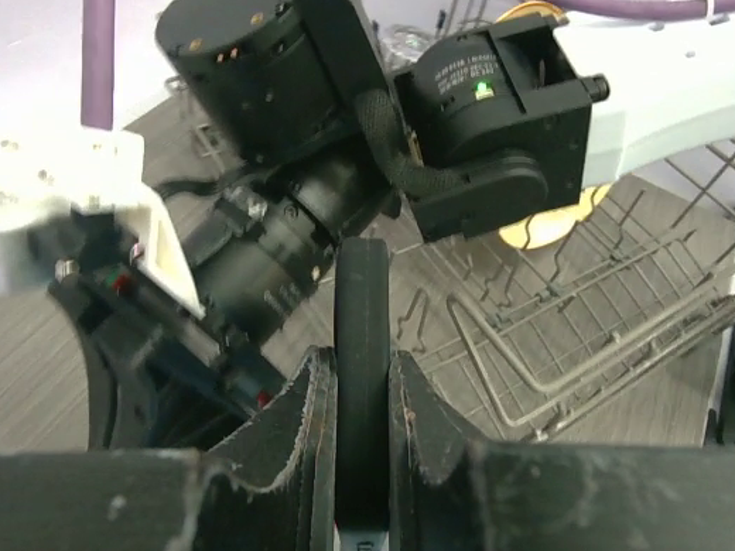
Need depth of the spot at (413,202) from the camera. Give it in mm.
222 millimeters.
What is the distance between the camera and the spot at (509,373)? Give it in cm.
52.7 centimeters.
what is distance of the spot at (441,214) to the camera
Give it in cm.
22.5 centimeters.
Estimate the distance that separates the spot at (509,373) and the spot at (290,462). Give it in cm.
48.4 centimeters.
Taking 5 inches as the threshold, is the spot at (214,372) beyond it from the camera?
Yes.
